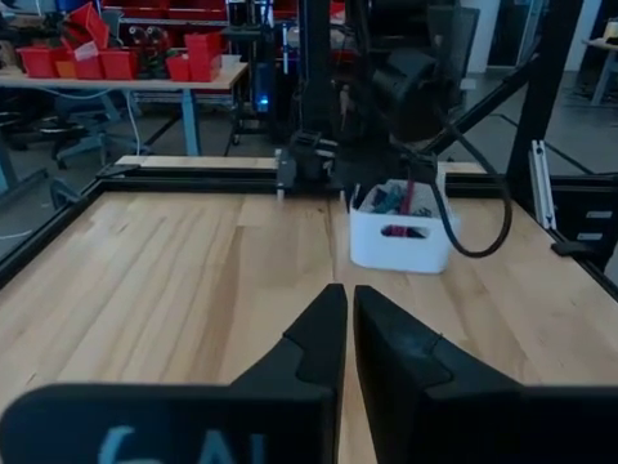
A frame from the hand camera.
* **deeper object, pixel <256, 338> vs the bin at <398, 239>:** the bin at <398, 239>
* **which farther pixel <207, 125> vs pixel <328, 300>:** pixel <207, 125>
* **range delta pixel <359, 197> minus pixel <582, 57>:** -4.62 metres
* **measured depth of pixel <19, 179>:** 3.02 metres
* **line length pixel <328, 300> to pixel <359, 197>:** 0.46 metres
